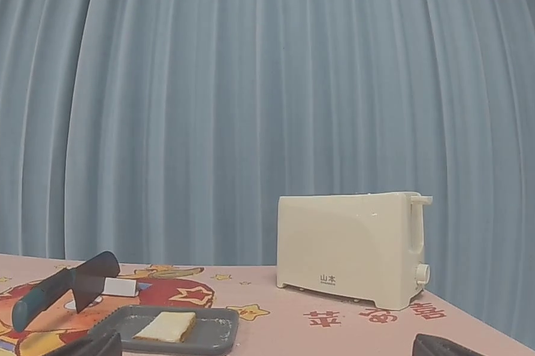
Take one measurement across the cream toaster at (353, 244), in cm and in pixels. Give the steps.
Actual size: about 15.0 cm
Edges: (352, 297), (355, 194)
Apparent size = sqrt((355 - 352)^2 + (297 - 194)^2) = 103 px
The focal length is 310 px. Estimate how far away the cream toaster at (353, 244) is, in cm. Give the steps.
Depth = focal length * actual size / apparent size = 310 * 15.0 / 103 = 45.1 cm
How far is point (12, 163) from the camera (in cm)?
121.8
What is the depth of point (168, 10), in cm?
124.1
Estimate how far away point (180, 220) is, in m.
1.21
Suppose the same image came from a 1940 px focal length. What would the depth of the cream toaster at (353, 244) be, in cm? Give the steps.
Depth = focal length * actual size / apparent size = 1940 * 15.0 / 103 = 282.5 cm
